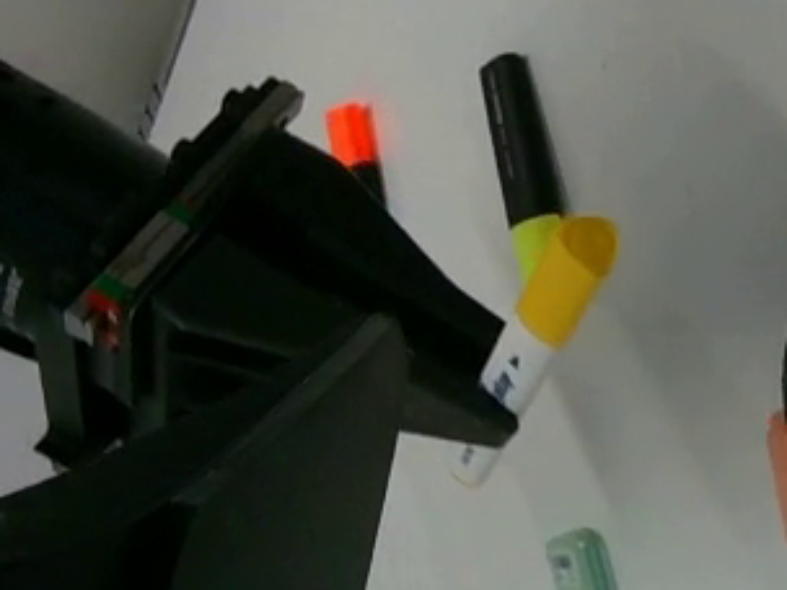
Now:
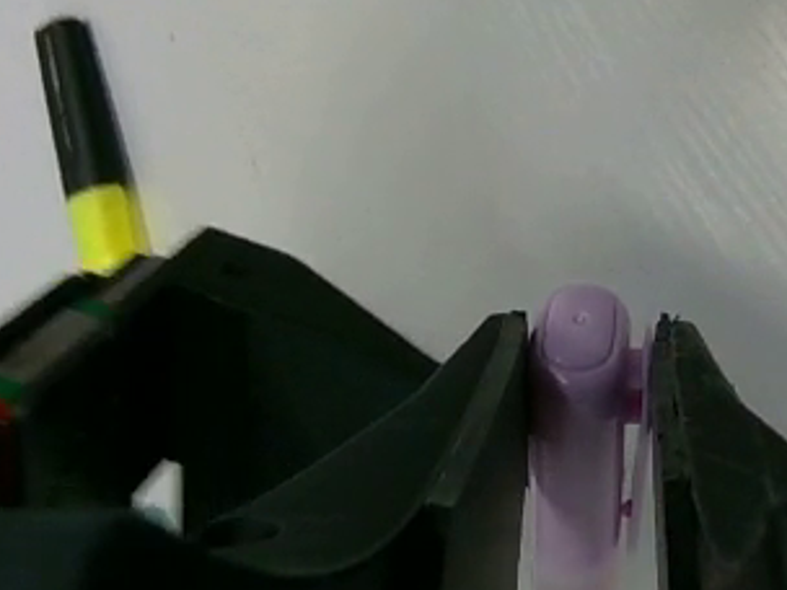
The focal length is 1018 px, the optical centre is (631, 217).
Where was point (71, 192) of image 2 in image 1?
[513, 220]
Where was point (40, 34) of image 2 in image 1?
[484, 71]
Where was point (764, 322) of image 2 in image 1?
out of view
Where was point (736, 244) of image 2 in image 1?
out of view
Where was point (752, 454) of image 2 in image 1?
on the gripper
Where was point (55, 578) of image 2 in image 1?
on the gripper
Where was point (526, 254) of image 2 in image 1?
out of view
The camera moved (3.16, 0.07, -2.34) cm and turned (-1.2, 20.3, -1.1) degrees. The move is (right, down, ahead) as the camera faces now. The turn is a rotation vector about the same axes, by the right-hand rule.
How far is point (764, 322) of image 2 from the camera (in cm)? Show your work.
Match in image 1: out of view, so can't triangulate
Depth ≈ 29.1 cm
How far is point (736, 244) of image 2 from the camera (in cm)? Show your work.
Match in image 1: out of view, so can't triangulate
Depth ≈ 29.3 cm
